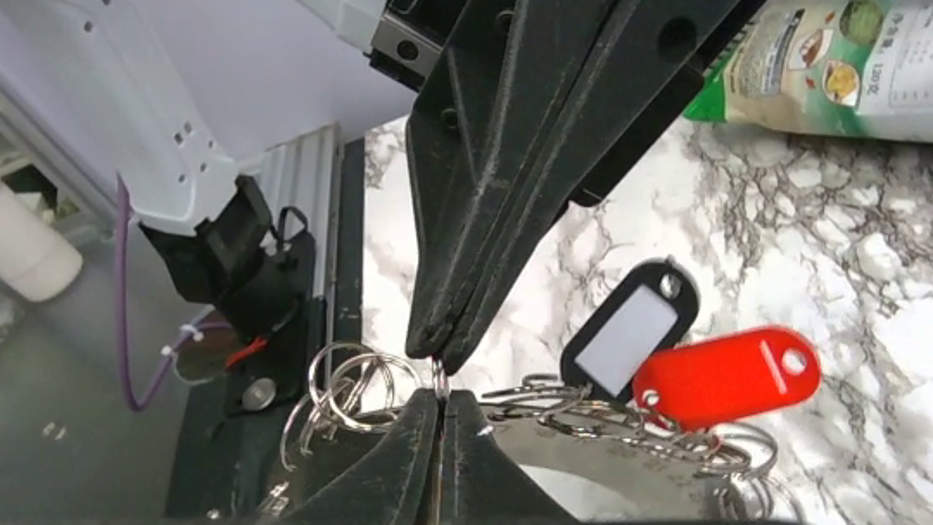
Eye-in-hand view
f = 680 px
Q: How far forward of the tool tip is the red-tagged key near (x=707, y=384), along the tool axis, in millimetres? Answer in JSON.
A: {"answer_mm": 17}
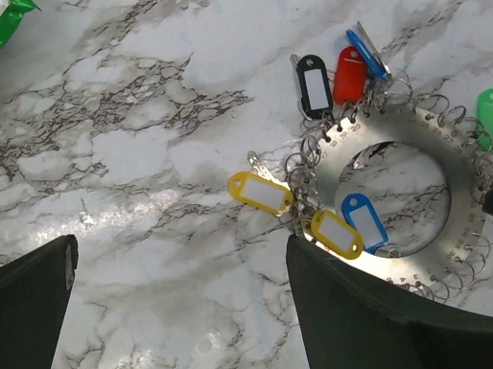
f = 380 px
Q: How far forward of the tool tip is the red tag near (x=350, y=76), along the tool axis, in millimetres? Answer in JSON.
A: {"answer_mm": 169}
